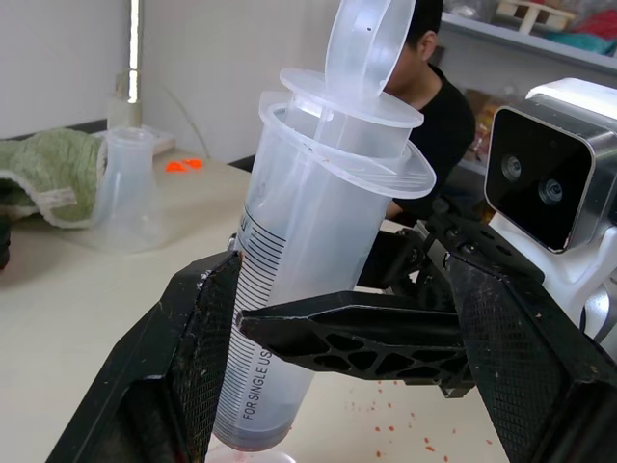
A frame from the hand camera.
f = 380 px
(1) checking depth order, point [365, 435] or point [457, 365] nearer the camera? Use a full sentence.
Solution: Of point [365, 435] and point [457, 365], the one in front from the camera's view is point [457, 365].
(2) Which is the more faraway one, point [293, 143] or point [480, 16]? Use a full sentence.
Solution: Between point [480, 16] and point [293, 143], the one that lies farther from the camera is point [480, 16].
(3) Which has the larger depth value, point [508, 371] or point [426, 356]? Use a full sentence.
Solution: Between point [508, 371] and point [426, 356], the object deeper in the scene is point [426, 356].
